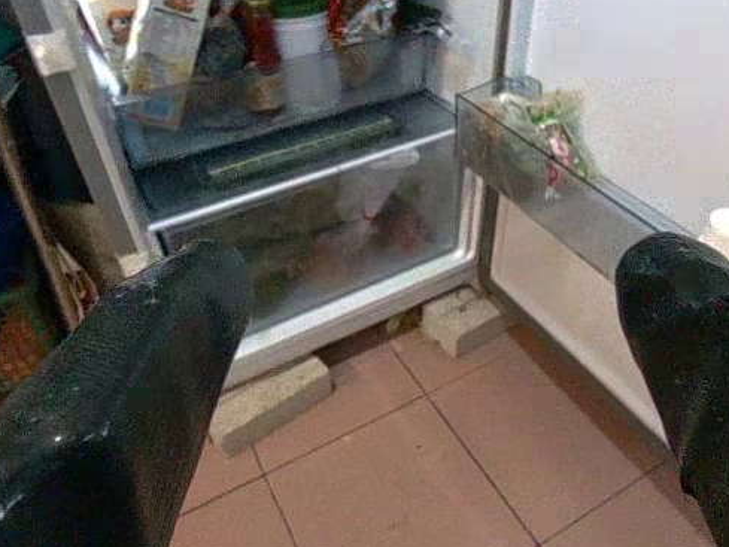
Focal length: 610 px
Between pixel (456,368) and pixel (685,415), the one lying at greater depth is pixel (456,368).
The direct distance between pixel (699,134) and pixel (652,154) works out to 59 mm.
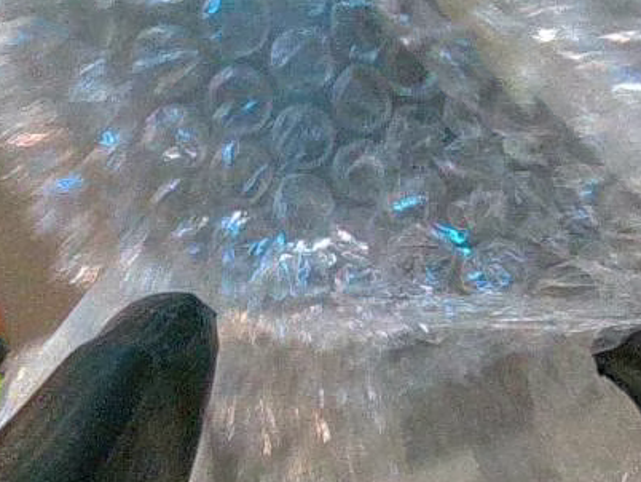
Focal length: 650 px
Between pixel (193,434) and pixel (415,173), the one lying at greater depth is pixel (415,173).
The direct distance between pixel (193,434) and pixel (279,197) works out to 50 mm.
